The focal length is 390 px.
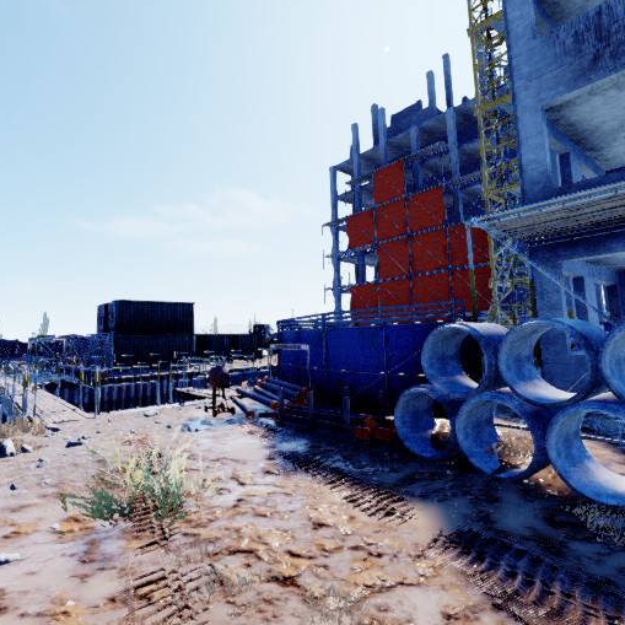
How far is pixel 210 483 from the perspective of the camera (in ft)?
19.7

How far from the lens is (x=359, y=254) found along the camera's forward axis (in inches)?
1809

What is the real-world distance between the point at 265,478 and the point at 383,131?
146ft

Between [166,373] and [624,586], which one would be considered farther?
[166,373]

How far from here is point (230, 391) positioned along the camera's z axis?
16.1m

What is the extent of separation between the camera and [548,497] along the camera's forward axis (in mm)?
5312

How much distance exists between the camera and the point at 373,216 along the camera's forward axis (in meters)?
44.8

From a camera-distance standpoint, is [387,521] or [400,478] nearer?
[387,521]

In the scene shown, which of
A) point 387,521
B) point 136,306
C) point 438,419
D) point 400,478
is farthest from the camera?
point 136,306

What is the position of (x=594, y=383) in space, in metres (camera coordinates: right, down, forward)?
(3.57, 0.89, 5.26)

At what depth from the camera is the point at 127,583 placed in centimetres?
359

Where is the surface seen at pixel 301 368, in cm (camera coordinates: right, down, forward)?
(-38, 174, 1247)

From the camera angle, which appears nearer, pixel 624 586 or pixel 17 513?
pixel 624 586

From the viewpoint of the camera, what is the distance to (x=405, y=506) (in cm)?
524

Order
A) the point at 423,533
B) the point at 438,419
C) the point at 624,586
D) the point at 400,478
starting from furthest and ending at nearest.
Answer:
the point at 438,419 > the point at 400,478 > the point at 423,533 > the point at 624,586

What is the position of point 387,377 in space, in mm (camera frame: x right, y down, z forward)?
(1710, 1484, 9329)

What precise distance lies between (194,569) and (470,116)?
44.7 meters

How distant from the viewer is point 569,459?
5.62 metres

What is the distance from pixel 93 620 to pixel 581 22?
1381 cm

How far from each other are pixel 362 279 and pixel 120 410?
36.3m

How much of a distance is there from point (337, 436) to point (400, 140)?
4226cm

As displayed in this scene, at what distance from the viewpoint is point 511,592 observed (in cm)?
343

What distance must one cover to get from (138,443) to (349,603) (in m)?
5.72
